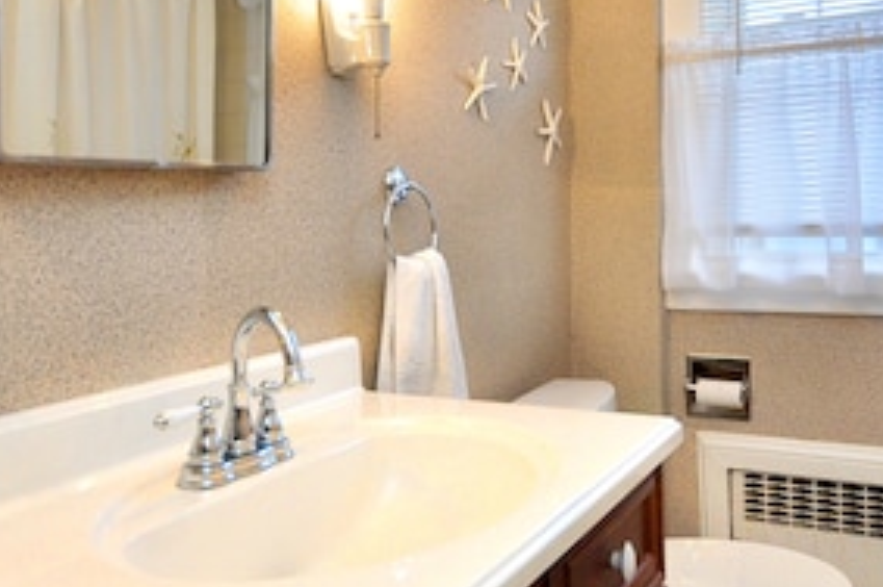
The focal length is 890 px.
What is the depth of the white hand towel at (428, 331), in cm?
157.5
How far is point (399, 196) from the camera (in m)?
1.64
